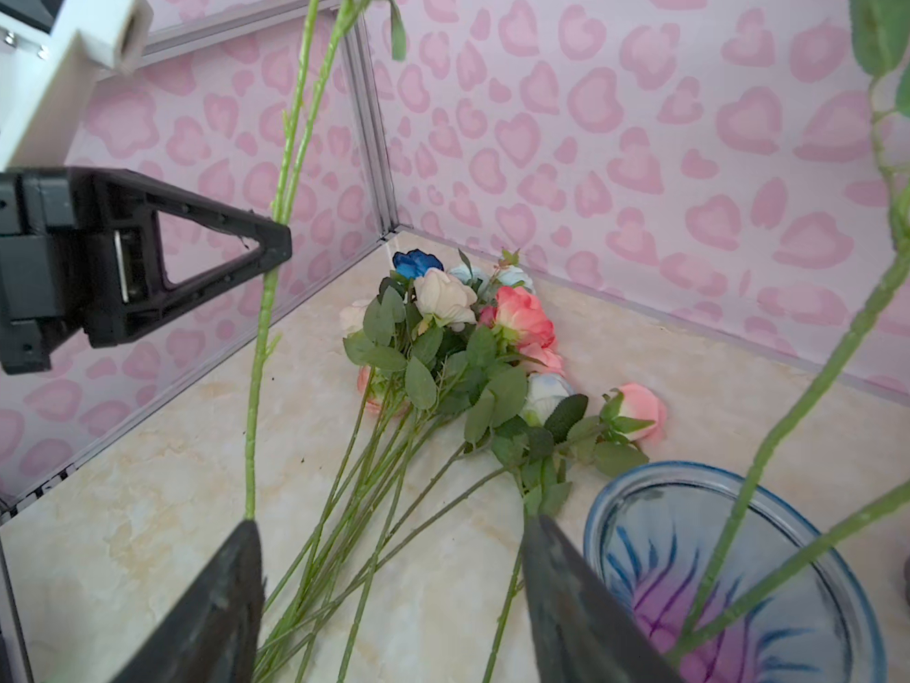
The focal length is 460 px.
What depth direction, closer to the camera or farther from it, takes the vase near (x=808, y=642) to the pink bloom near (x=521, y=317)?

farther

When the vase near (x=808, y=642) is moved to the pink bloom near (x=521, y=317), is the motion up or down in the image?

up

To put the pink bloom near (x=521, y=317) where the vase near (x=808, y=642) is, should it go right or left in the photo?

right

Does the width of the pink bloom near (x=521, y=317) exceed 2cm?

Yep.

